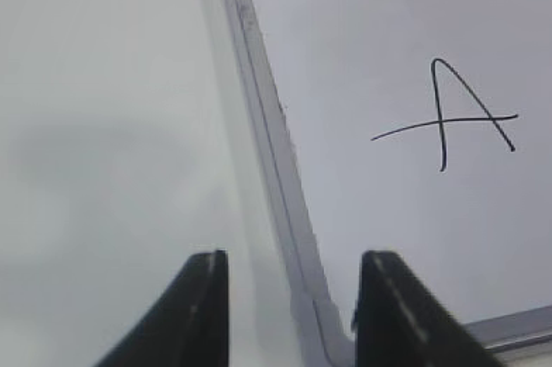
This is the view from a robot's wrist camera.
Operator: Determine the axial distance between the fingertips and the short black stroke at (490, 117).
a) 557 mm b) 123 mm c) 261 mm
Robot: c)
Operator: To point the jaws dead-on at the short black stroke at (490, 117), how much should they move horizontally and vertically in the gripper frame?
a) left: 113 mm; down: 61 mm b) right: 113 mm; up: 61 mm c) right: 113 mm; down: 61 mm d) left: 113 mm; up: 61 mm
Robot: c)
